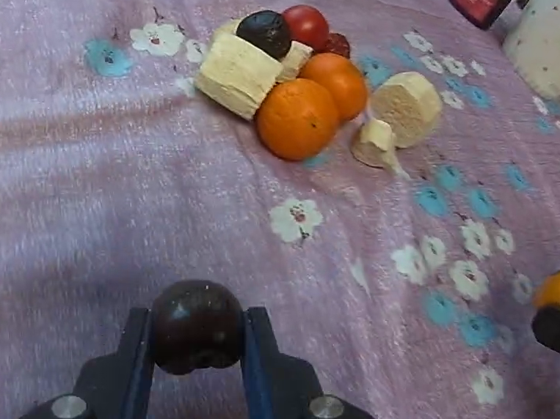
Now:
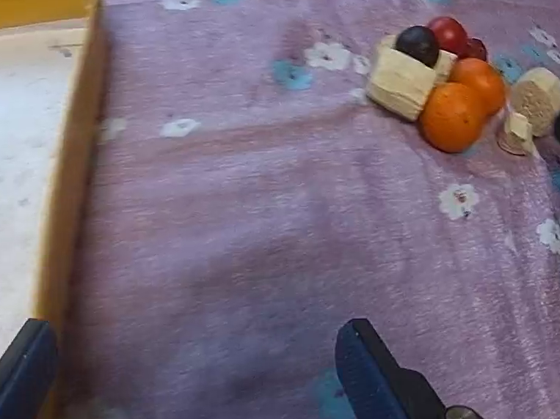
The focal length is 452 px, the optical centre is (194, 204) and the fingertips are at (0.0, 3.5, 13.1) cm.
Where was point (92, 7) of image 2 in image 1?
out of view
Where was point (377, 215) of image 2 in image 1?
[189, 234]
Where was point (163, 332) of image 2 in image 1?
out of view
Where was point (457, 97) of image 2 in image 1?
[306, 95]
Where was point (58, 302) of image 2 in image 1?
out of view
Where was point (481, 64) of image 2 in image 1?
[341, 60]
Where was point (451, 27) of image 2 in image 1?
[311, 17]
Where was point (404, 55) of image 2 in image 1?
[245, 42]
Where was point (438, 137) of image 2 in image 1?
[276, 141]
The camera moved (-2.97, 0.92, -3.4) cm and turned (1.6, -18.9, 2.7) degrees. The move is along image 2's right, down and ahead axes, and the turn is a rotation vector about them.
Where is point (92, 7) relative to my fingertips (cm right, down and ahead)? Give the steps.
Match in image 1: out of view, so can't triangulate
Estimated depth ≈ 22.3 cm
Right of the camera ≈ -5.5 cm
Down from the camera ≈ -10.6 cm
From the fingertips = (right, down, depth) - fingertips = (-5.5, -10.6, 22.3) - (0.0, 3.5, 13.1) = (-5.5, -14.1, 9.2) cm
Is that point where the fingertips would close? no
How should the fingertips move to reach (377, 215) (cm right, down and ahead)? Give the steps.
Match in image 1: (189, 234)
Lens distortion: too large to triangulate
Estimated depth ≈ 19.2 cm
Right of the camera ≈ 8.3 cm
Down from the camera ≈ 0.5 cm
From the fingertips = (right, down, depth) - fingertips = (8.3, 0.5, 19.2) - (0.0, 3.5, 13.1) = (8.3, -3.0, 6.1) cm
Is that point where the fingertips would close? no
